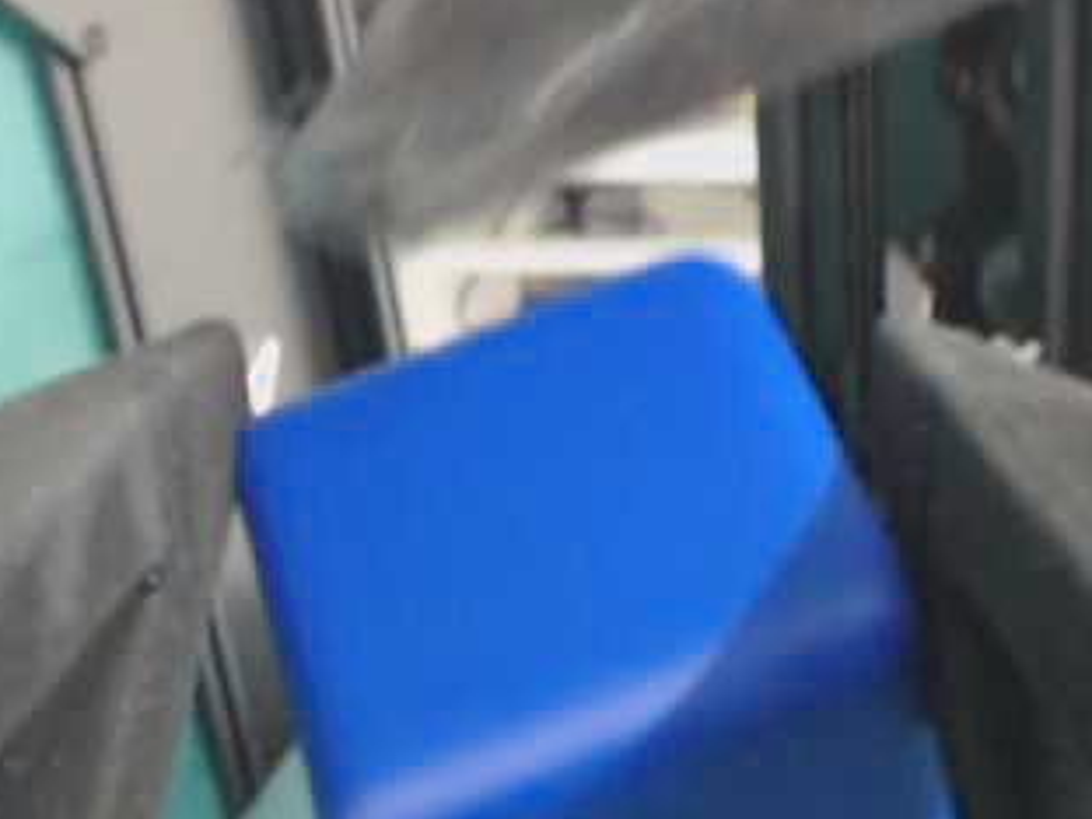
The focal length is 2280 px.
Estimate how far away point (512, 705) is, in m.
0.136
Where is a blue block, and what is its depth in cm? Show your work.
Location: (579, 561)
Edge pixels: (310, 765), (890, 548)
Apparent size = √((890 − 310)² + (765 − 548)²) = 619 px
Real size ≈ 3.8 cm
Depth = focal length × real size ÷ apparent size = 2280 × 3.8 ÷ 619 = 14.0 cm
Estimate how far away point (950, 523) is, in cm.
13.2
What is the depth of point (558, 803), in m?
0.135
